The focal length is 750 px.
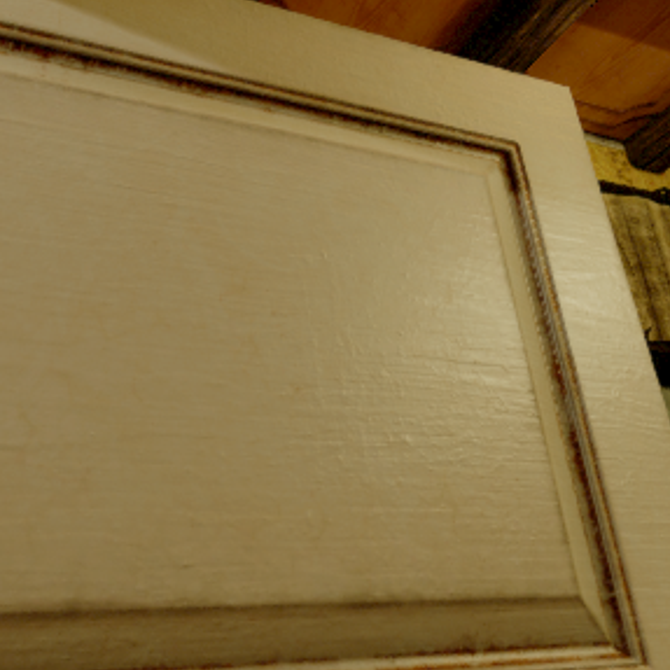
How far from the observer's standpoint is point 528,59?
2.18m

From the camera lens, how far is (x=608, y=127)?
2737 mm

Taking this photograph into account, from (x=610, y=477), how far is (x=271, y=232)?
50cm

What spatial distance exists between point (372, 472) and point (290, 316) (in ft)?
0.62

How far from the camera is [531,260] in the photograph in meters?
1.07

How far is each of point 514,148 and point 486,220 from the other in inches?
6.7

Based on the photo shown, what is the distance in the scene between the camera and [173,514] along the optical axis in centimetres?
69

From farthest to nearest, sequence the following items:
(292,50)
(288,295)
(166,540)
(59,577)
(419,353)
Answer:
(292,50)
(419,353)
(288,295)
(166,540)
(59,577)

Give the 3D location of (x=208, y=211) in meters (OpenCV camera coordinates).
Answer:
(-0.15, -0.14, 0.83)

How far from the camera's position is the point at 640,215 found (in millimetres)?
2408

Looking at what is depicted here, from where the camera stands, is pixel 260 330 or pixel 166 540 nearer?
pixel 166 540

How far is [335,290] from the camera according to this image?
2.86ft

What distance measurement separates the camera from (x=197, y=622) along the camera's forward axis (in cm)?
67

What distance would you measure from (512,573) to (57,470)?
0.49 m

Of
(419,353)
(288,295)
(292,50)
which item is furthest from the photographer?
(292,50)

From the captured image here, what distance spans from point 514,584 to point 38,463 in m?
0.51

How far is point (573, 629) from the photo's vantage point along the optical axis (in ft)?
2.86

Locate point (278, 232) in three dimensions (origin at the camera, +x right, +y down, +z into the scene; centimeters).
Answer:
(-7, -12, 87)

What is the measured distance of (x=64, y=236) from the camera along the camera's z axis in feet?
2.41

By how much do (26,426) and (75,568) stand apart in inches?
5.1

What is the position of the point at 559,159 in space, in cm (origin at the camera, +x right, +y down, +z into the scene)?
(33, -27, 116)

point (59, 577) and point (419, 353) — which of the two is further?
point (419, 353)

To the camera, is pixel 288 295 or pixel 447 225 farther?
pixel 447 225
